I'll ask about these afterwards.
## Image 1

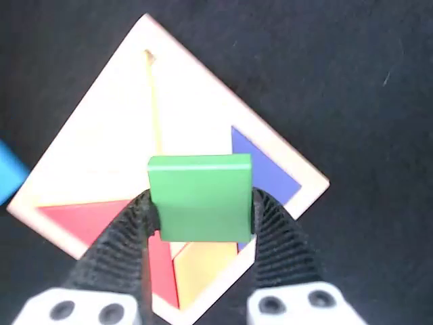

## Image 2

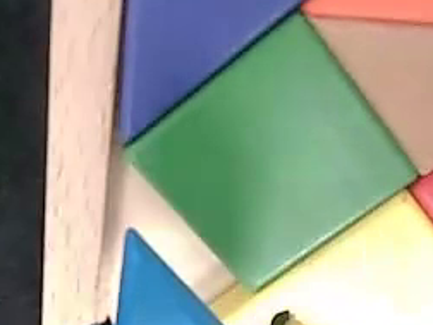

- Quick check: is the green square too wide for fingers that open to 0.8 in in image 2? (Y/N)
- Y.
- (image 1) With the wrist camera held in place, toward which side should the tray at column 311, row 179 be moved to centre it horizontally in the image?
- Left.
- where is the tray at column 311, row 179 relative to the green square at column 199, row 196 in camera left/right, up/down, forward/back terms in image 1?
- 2.2 in to the right; 0.1 in up; 1.6 in forward.
